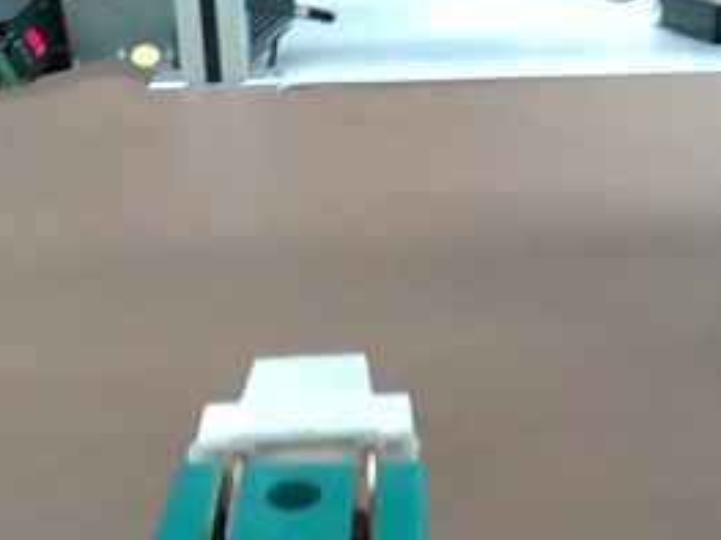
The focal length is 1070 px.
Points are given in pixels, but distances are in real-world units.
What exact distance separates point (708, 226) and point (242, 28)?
33.9cm

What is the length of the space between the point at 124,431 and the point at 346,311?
0.316 ft

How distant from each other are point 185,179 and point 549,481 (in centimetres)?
28.8

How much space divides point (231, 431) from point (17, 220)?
11.68 inches

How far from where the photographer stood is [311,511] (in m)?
0.16

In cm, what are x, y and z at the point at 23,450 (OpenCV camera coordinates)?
(-8.7, 4.7, 27.5)

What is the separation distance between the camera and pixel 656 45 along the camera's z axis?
2.815 feet

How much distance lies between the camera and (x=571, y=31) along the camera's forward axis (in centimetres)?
92.2

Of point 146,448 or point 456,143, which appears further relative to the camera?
point 456,143

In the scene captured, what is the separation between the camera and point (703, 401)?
11.36 inches

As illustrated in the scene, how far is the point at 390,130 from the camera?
57.6 centimetres

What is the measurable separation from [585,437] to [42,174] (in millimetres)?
331

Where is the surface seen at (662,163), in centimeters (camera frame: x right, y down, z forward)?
(14.2, -5.0, 50.3)

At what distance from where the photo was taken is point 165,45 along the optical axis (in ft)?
2.49

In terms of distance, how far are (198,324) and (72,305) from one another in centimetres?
4.9

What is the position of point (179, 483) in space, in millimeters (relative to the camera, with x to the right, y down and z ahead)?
(-29, 35, 171)

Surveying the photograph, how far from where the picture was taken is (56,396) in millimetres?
303

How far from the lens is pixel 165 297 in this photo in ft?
1.21

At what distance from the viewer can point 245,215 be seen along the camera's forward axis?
1.471ft

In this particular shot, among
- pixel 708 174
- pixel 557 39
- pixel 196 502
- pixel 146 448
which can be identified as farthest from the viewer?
pixel 557 39

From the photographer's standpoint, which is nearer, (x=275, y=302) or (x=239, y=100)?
(x=275, y=302)

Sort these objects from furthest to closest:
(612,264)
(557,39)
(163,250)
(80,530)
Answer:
(557,39)
(163,250)
(612,264)
(80,530)
